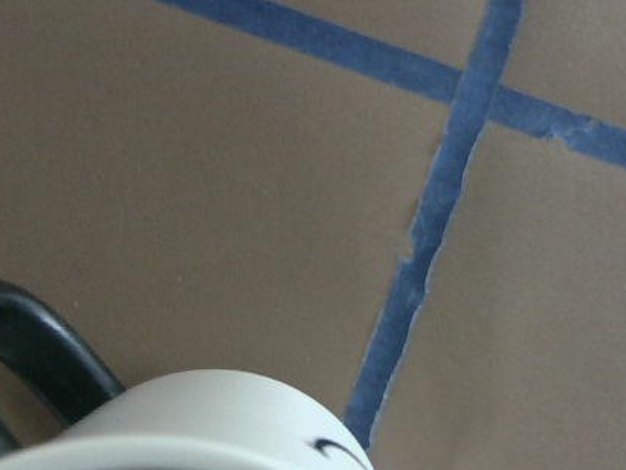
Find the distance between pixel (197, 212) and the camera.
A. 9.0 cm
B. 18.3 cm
B. 18.3 cm

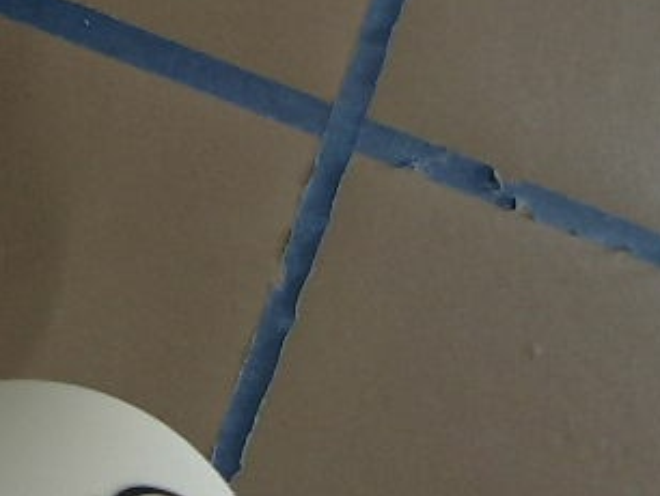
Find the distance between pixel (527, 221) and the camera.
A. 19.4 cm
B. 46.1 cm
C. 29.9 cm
C. 29.9 cm

